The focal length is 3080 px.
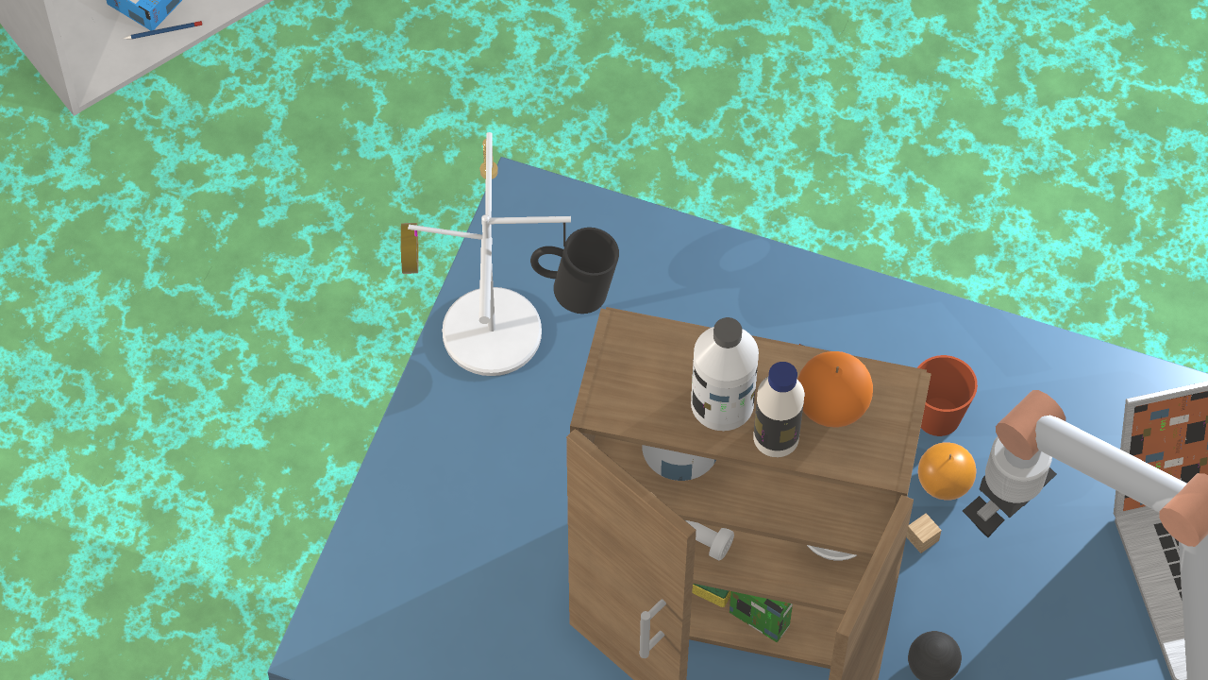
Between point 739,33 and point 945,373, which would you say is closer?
point 945,373

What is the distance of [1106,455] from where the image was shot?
3.34 meters

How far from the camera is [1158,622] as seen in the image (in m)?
3.75

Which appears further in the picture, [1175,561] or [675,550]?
[1175,561]

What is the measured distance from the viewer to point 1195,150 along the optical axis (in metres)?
4.91

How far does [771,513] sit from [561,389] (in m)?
0.53

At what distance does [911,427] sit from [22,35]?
6.937 feet

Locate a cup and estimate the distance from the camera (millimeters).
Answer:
(947,394), 3907 millimeters

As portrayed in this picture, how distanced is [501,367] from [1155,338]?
4.173ft

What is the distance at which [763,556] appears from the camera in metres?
3.62

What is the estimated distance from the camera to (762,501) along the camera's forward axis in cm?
347.8

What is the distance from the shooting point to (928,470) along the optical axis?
380.7 centimetres

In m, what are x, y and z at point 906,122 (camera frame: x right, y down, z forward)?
(0.485, -0.349, 4.934)

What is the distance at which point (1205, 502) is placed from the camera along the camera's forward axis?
3253 millimetres

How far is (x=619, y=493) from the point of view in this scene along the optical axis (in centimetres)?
333.6

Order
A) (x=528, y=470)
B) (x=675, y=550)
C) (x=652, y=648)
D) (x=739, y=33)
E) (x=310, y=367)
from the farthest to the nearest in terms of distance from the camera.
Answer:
(x=739, y=33)
(x=310, y=367)
(x=528, y=470)
(x=652, y=648)
(x=675, y=550)

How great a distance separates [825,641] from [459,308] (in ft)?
2.14

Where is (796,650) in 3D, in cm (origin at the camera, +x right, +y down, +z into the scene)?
(23.3, 37.6, 373.3)

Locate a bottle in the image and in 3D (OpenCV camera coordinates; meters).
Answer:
(779, 411), at (0.184, 0.075, 3.239)
